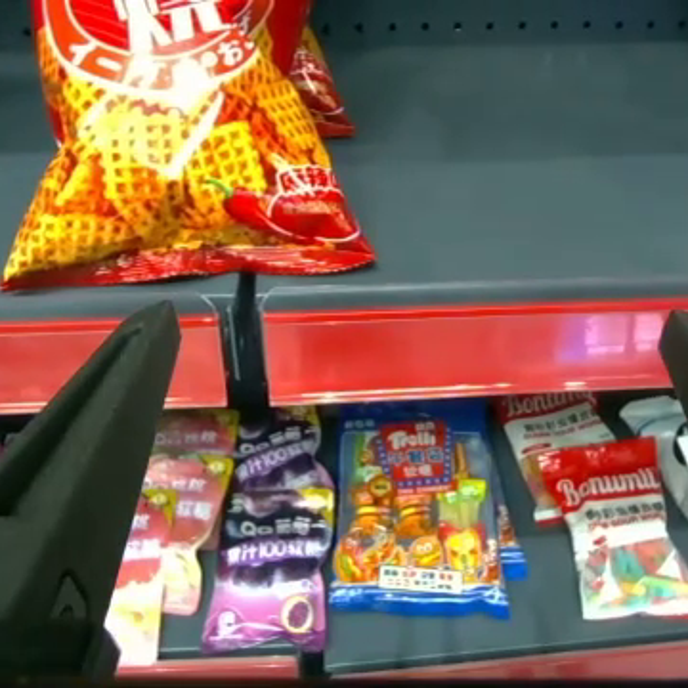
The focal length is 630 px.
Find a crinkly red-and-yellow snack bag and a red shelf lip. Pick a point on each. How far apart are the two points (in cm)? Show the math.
Crinkly red-and-yellow snack bag: pixel (190, 190), depth ≈ 23.9 cm
Red shelf lip: pixel (427, 352), depth ≈ 26.2 cm
Difference in the image plane ≈ 11.0 cm
Depth difference = 26.2 - 23.9 = 2.3 cm
Distance = sqrt(difference in the image plane^2 + depth difference^2) = sqrt(11.0^2 + 2.3^2) = 11.2 cm
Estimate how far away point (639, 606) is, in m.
0.57
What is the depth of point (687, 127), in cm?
37.8
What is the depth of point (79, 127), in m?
0.23
